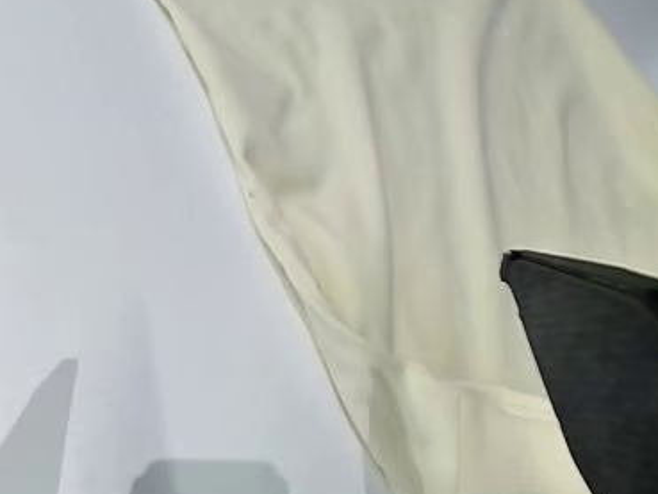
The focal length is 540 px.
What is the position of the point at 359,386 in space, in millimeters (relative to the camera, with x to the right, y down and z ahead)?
(11, 50, 195)

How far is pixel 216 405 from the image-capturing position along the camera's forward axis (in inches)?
6.64

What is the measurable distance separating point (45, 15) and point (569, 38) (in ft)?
1.138

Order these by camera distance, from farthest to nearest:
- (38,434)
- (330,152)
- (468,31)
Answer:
(468,31), (330,152), (38,434)

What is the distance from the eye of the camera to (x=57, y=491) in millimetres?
138

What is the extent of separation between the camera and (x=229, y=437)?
0.544 ft

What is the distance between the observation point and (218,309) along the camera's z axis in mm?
184

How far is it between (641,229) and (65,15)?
1.058ft

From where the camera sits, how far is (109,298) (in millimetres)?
167

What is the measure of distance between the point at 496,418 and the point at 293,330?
0.091 metres

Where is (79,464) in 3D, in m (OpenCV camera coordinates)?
(-0.069, 0.060, 0.143)

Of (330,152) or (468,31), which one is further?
(468,31)

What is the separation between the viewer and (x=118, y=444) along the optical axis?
0.150 meters

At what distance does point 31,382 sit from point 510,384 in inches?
7.12

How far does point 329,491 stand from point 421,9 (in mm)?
274

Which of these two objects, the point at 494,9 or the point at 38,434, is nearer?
the point at 38,434

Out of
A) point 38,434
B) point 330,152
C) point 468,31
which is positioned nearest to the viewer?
point 38,434

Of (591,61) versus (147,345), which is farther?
(591,61)

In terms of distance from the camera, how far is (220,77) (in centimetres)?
23.0

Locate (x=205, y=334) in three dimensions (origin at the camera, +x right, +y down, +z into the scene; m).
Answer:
(-0.041, 0.029, 0.177)

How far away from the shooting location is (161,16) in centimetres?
23.1

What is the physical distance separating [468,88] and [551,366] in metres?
0.255

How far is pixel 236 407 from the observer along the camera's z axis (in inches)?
6.75
